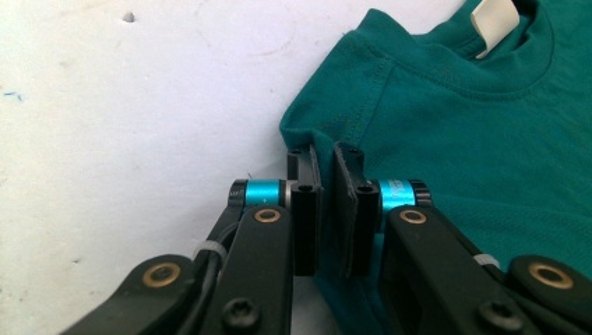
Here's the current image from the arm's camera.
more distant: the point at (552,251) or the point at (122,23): The point at (122,23)
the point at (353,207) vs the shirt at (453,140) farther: The shirt at (453,140)
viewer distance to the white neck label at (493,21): 140 mm
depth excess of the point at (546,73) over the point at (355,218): 71 mm
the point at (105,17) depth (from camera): 139 mm
